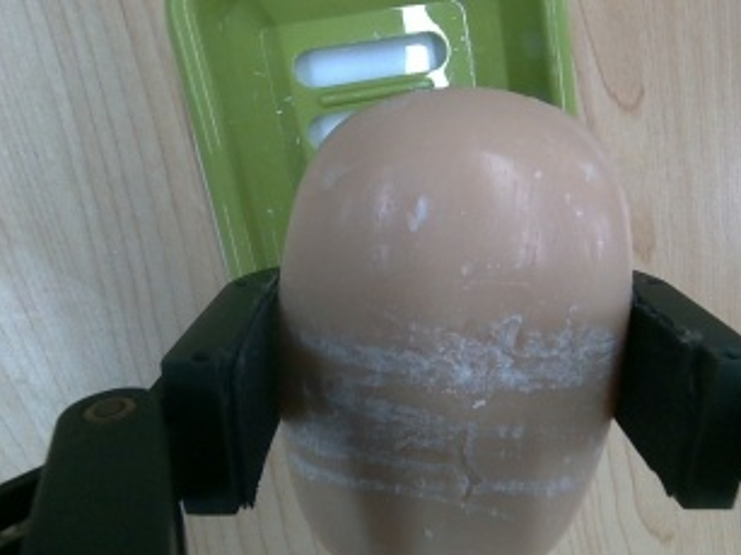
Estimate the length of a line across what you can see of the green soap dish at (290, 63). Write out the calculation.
Actual size ≈ 9.1 cm
Edges: (196, 139), (571, 51)
Apparent size = sqrt((571 - 196)^2 + (139 - 51)^2) = 385 px
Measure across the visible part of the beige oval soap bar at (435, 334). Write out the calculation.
Actual size ≈ 5.0 cm
Edges: (283, 334), (623, 334)
Apparent size = 623 - 283 = 340 px
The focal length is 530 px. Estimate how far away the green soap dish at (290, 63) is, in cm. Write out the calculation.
Distance from the camera = focal length * actual size / apparent size = 530 * 9.1 / 385 = 12.5 cm
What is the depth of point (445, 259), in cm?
6.4
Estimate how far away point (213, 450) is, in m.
0.065
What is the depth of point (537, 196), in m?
0.065
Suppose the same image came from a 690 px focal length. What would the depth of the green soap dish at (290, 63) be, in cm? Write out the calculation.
Distance from the camera = focal length * actual size / apparent size = 690 * 9.1 / 385 = 16.3 cm
